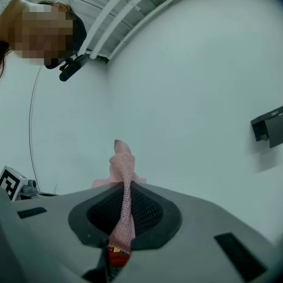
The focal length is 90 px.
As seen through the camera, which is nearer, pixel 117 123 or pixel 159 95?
pixel 159 95

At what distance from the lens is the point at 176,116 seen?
0.55m

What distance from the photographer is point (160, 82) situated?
0.60 meters

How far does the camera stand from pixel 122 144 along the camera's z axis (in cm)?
14.6

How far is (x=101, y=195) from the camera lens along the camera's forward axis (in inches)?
2.69

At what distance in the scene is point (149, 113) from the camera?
67.3 centimetres

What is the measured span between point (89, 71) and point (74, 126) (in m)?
0.81

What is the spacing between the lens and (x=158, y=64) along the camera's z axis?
23.11 inches

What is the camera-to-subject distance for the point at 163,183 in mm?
613

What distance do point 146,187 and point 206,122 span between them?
509 millimetres

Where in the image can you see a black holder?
(271,126)

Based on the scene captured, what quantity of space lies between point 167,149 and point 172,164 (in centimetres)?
10.2

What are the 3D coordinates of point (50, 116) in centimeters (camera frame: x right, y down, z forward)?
(-69.6, -18.9, 48.4)

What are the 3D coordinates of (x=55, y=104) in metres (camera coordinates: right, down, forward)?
(-0.707, -0.304, 0.517)

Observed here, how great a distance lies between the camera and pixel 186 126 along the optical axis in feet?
1.69

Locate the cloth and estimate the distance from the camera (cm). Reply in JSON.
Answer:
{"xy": [122, 163], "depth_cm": 11.8}

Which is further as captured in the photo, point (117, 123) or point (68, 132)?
point (117, 123)

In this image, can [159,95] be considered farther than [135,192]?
Yes

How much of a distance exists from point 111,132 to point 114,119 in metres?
0.14
